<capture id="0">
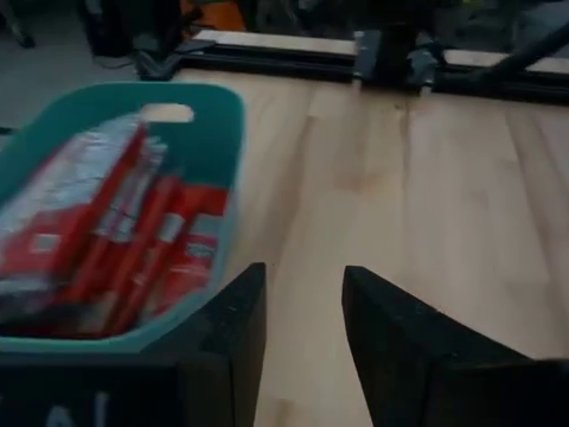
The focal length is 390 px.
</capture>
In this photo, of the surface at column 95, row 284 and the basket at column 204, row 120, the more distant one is the basket at column 204, row 120.
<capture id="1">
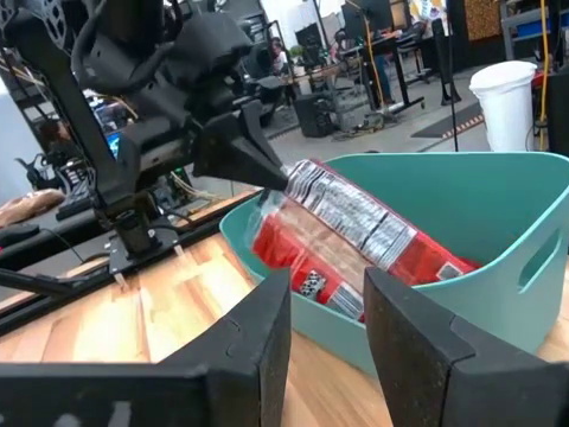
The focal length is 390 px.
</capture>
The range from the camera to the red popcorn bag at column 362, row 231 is 10.6 inches.
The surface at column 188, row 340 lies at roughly 16.5 inches from the camera.
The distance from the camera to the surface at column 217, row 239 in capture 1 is 26.9 inches.
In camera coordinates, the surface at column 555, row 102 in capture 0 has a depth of 22.6 inches.
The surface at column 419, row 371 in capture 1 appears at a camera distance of 2.7 inches.
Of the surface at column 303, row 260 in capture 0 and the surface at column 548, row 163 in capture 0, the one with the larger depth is the surface at column 548, row 163 in capture 0.
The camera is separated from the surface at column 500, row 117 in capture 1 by 88.7 inches.
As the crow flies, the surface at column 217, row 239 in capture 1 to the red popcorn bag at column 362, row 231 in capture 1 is 17.7 inches.
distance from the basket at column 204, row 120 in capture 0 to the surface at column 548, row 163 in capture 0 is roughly 16.3 inches
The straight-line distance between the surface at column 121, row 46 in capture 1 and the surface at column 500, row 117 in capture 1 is 96.2 inches.
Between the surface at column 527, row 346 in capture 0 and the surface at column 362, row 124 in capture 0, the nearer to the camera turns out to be the surface at column 527, row 346 in capture 0.
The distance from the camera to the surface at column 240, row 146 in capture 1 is 12.3 inches.
